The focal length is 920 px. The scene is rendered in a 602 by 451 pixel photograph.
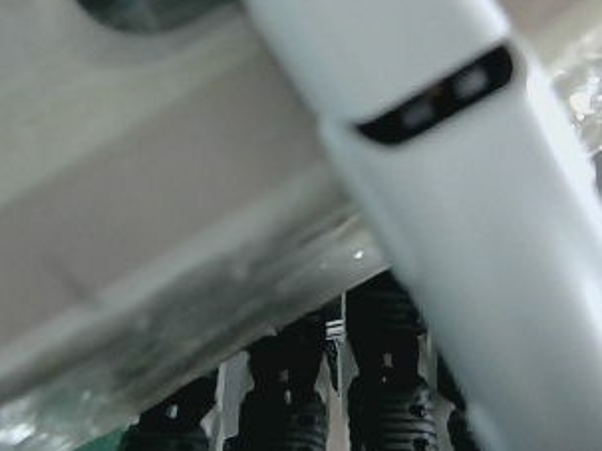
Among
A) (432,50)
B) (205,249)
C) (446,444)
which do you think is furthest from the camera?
(446,444)

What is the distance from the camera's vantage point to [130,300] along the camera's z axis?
9.9 centimetres

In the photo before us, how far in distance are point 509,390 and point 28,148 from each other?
6.1 cm

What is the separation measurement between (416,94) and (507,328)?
0.067ft

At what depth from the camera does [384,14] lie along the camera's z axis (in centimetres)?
7.7

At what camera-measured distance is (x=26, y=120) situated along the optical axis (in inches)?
4.21

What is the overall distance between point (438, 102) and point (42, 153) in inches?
1.96

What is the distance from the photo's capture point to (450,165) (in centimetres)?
7.6

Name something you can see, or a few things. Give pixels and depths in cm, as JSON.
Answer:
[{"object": "box", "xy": [48, 132], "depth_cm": 10.6}]

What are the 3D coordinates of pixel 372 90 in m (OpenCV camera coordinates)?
(0.006, -0.011, 0.077)

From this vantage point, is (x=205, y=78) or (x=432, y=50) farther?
(x=205, y=78)

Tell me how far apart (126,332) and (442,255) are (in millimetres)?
40

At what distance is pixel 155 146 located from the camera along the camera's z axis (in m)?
0.102

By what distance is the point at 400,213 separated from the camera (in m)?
0.079

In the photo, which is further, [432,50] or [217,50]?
[217,50]

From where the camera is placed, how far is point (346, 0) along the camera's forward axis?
7.8 cm

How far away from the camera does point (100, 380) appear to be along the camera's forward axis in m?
0.116

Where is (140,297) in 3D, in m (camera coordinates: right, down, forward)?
(-0.017, 0.008, 0.099)
